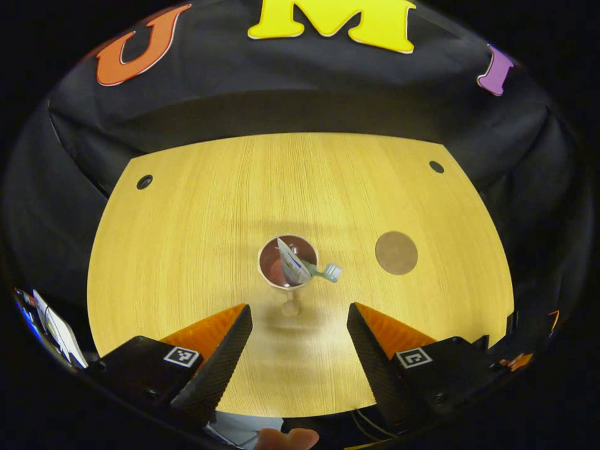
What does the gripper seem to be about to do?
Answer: Probably move the cup, perhaps onto the round coaster.
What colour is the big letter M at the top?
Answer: The letter M is bright yellow.
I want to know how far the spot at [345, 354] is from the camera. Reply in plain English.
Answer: Approximately 9.3 inches.
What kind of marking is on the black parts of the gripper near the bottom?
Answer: Each side has a black and white square marker that looks like a simple pixelated code.
